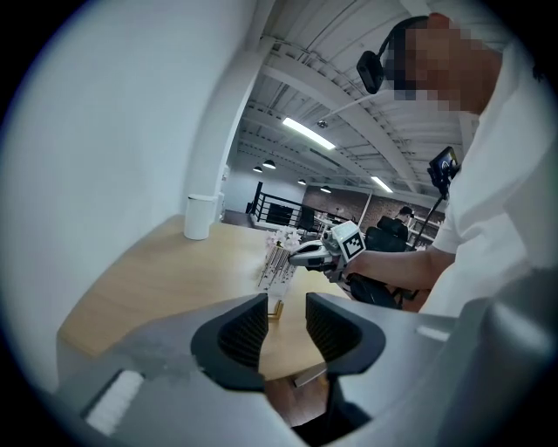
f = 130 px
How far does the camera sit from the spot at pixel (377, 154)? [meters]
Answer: Roughly 2.735 meters.
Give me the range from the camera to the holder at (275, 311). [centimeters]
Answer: 36.2 centimeters or so.
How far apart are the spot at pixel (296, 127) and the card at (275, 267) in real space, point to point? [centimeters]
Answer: Approximately 255.2 centimeters.
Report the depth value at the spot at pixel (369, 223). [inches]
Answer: Close to 160.8 inches.
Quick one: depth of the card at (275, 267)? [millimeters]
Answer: About 343 millimeters from the camera.
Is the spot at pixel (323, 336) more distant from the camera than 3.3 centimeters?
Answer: Yes
